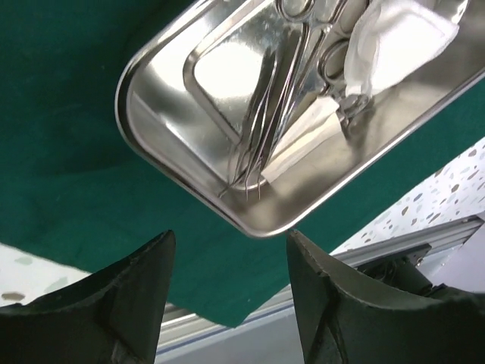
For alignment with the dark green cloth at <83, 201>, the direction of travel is left.
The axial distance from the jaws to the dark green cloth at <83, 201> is 1.2 in.
